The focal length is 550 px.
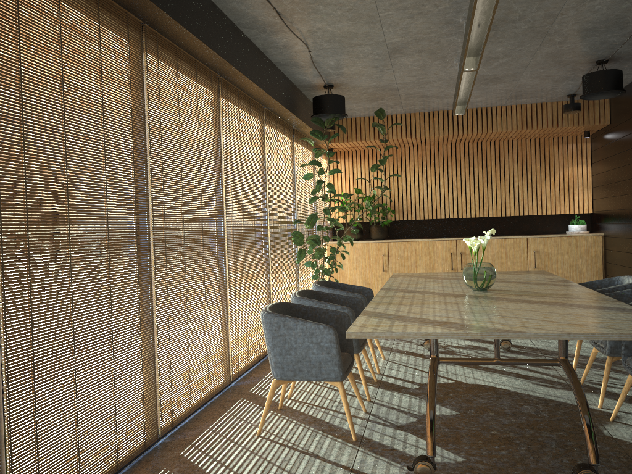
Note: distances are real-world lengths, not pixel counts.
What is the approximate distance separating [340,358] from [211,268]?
1692 millimetres

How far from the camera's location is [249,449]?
151 inches

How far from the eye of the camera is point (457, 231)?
10.7 meters

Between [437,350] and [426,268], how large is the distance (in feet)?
21.1

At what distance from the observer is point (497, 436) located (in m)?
3.91

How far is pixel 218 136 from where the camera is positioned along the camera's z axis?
5.33 m

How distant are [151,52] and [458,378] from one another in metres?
4.06

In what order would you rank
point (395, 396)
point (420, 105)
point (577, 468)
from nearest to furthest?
point (577, 468) → point (395, 396) → point (420, 105)

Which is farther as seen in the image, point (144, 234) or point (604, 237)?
point (604, 237)

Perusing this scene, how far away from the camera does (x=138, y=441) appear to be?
147 inches

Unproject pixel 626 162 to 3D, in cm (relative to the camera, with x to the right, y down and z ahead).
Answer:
(467, -113, 825)

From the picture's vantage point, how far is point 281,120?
7.62 metres

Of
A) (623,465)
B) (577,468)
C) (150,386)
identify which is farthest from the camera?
(150,386)

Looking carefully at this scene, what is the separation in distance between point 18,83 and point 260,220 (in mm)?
3926

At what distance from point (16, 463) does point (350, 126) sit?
26.3ft

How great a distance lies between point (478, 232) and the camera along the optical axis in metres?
10.7

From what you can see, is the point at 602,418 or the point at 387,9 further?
the point at 387,9

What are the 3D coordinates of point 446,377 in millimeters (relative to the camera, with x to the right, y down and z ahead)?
(1304, 1403, 5467)

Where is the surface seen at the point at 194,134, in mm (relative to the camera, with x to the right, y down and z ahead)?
(-1060, -893, 4783)

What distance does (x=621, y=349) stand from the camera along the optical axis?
14.4 ft

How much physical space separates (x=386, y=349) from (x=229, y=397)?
2.42 metres

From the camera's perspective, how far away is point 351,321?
4.79 meters

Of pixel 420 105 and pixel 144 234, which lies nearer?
pixel 144 234
